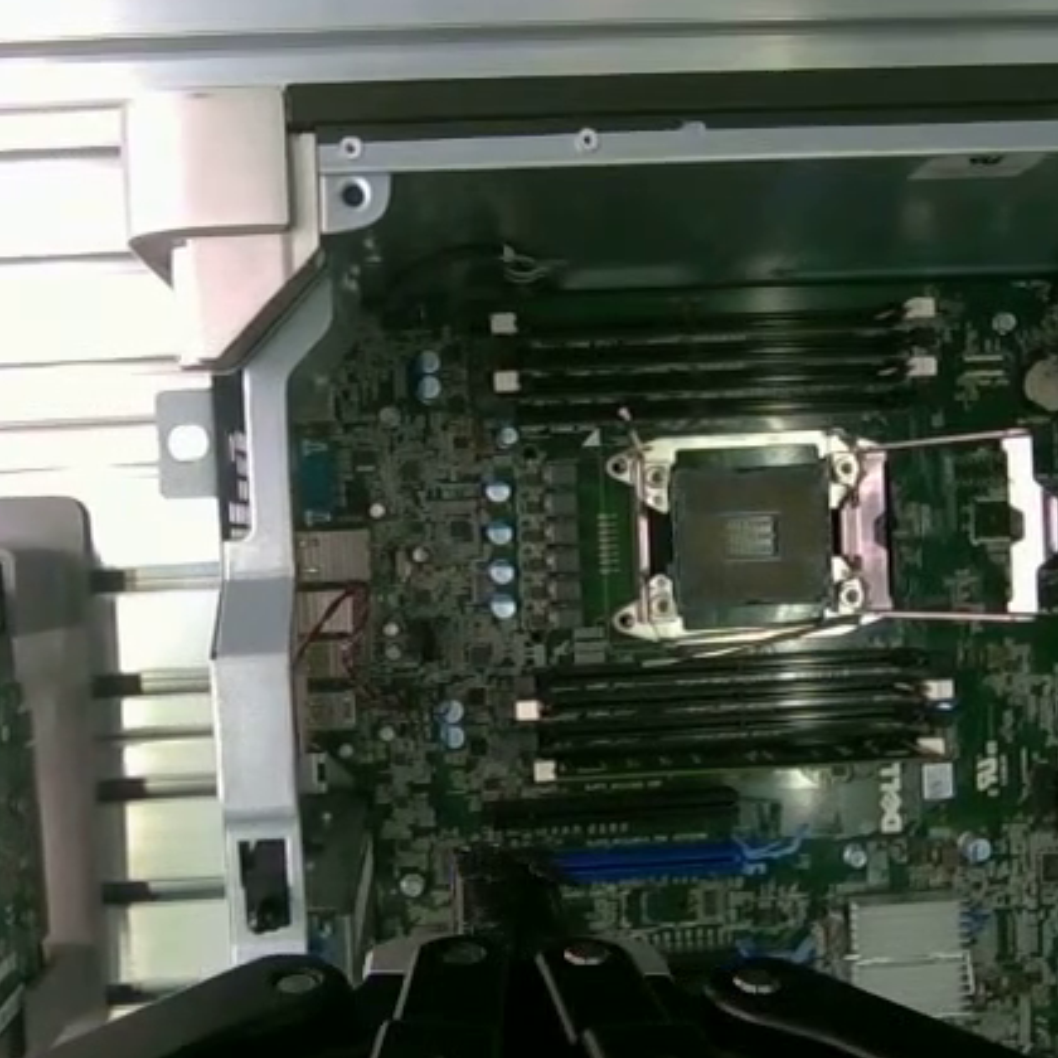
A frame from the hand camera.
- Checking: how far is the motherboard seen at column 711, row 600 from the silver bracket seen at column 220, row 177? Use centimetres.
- About 22.9 centimetres
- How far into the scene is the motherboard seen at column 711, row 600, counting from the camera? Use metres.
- About 0.360 metres
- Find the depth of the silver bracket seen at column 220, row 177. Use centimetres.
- About 20.5 centimetres
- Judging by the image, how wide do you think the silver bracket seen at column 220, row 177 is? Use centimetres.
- About 4.0 centimetres
